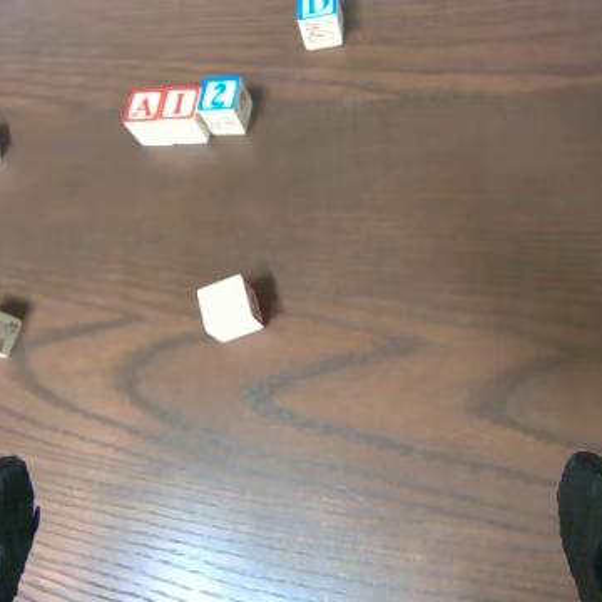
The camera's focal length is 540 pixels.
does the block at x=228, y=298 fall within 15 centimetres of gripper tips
No.
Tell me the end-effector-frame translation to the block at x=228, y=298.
39 millimetres to the left / 70 millimetres down / 237 millimetres forward.
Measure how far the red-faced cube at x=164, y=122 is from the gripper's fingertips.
364 millimetres.
